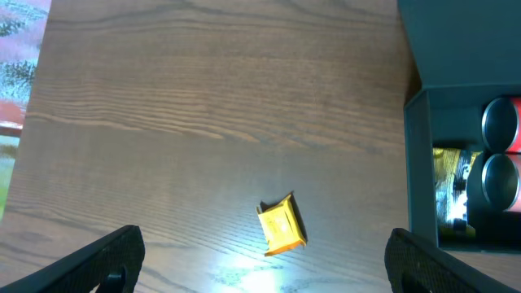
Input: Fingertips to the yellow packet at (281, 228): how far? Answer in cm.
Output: 29.1 cm
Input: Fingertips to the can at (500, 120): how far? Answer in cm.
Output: 37.4 cm
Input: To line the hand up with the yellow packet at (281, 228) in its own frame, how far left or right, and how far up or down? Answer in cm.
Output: right 2.7 cm, then down 19.6 cm
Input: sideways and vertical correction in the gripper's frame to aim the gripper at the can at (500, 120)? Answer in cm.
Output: right 29.1 cm, then down 4.1 cm
